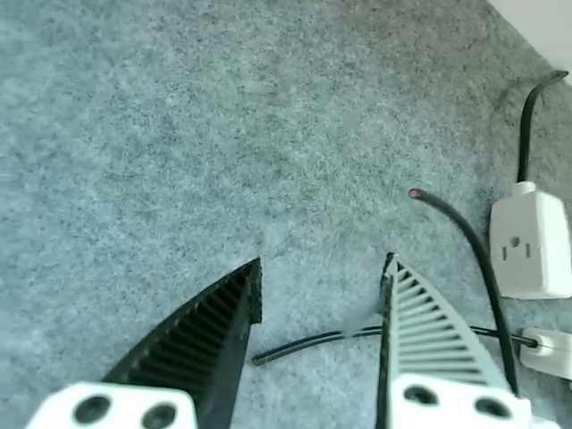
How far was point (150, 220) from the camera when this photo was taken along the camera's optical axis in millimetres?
146

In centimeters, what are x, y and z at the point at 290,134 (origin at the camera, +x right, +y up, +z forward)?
(0.2, 3.5, 17.6)

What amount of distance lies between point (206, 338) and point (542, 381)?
187 millimetres

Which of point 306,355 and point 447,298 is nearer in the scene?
point 306,355

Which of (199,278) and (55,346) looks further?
(199,278)

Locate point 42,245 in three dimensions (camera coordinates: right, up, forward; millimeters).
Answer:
(-79, -10, 131)

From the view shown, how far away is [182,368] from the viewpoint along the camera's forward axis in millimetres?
84

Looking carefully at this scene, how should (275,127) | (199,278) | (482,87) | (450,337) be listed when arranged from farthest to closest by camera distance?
1. (482,87)
2. (275,127)
3. (199,278)
4. (450,337)

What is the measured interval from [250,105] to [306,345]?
100 mm

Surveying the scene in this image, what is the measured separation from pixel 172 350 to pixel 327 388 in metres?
0.087

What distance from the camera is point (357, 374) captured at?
16.2cm

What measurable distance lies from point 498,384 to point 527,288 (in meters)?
0.120

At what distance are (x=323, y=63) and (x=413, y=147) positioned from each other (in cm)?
6.0

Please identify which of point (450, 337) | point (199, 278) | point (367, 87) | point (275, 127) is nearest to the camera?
point (450, 337)

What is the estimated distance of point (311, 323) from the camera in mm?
159

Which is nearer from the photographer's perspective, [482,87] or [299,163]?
[299,163]

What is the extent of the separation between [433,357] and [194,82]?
0.133 meters

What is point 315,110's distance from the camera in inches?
7.27

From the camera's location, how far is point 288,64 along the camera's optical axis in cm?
18.4

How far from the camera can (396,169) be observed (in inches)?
7.64

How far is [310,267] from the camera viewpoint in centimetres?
16.5

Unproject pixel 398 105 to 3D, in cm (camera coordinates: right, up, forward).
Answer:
(5.7, 5.5, 20.4)

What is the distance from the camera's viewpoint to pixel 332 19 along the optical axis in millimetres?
201
